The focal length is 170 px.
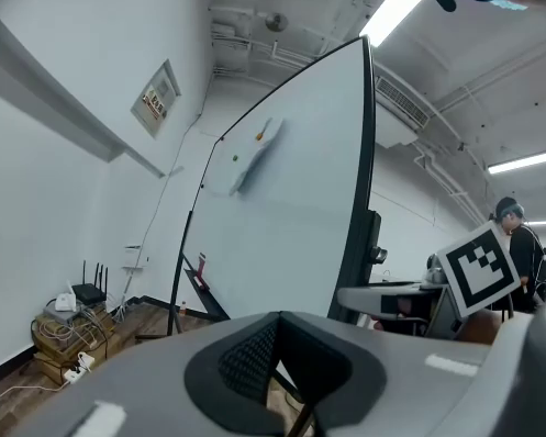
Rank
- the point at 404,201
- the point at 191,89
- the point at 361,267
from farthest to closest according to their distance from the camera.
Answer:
the point at 404,201 → the point at 191,89 → the point at 361,267

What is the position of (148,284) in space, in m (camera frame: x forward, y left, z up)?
(1.624, 1.480, -0.756)

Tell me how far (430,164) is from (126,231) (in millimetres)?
4256

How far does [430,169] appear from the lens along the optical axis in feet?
7.013

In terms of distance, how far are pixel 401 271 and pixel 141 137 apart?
388.7 cm

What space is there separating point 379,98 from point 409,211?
1982 millimetres

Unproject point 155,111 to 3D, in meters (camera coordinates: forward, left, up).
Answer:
(1.170, 1.031, 0.954)

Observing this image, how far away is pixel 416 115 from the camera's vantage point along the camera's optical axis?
1569mm

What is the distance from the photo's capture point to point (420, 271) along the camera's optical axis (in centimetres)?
246.2

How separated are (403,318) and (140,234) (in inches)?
79.67

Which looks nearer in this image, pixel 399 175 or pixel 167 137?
pixel 167 137

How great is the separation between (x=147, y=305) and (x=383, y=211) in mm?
3527

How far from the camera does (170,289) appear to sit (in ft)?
5.523

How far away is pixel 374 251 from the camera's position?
197 mm

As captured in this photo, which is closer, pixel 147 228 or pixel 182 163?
pixel 147 228

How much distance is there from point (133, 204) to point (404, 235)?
3.789m

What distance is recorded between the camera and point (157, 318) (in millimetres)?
1393

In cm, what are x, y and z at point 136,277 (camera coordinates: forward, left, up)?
(145.8, 148.8, -60.6)

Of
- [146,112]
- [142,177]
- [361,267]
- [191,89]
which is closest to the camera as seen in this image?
[361,267]

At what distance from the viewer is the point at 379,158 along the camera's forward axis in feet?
7.862

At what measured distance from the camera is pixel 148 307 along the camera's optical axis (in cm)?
149.9

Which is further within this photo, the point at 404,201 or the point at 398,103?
the point at 404,201

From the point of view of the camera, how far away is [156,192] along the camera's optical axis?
64.56 inches
